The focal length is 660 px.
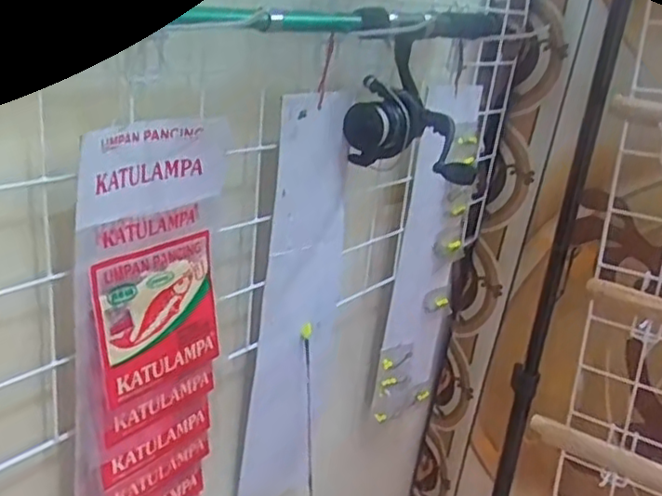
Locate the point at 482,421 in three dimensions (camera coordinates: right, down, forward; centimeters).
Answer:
(21.4, 24.5, 93.5)

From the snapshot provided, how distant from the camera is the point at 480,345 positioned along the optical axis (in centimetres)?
92.0

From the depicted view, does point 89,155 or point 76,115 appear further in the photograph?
point 76,115

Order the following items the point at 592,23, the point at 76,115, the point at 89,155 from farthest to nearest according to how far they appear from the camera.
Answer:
the point at 592,23, the point at 76,115, the point at 89,155

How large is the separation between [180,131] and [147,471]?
24.6 cm

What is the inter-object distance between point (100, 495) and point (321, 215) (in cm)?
28.2

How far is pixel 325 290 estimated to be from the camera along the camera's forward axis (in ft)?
2.027

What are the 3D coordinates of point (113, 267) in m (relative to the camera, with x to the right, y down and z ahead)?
(-0.136, 0.012, 0.414)

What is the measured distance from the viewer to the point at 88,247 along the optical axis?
1.295 ft

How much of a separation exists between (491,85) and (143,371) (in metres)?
0.559

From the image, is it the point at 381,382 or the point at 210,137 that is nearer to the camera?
the point at 210,137

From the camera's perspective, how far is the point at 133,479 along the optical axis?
469 mm

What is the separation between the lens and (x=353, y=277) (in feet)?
2.392

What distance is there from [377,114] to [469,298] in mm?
445

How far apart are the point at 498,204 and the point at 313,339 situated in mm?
372

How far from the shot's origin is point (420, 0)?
0.629m

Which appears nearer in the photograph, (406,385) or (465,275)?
(406,385)

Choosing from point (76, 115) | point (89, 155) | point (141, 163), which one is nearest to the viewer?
point (89, 155)

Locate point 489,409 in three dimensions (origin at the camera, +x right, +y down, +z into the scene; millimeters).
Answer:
(222, 226, 925)

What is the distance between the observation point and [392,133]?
1.886 feet

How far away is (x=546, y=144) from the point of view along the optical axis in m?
0.823

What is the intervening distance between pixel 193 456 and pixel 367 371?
309 mm

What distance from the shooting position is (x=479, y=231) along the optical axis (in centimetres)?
90.2
